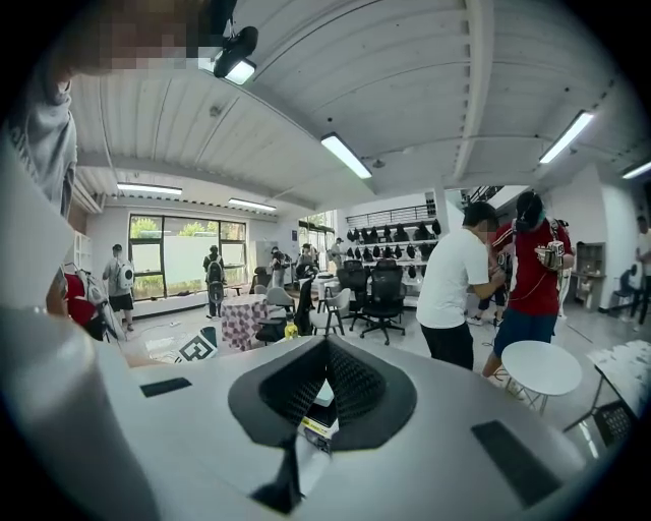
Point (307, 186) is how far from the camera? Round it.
The depth is 3.4 meters.
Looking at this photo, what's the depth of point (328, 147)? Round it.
Looks like 1.6 meters.
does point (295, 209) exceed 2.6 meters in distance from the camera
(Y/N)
Y
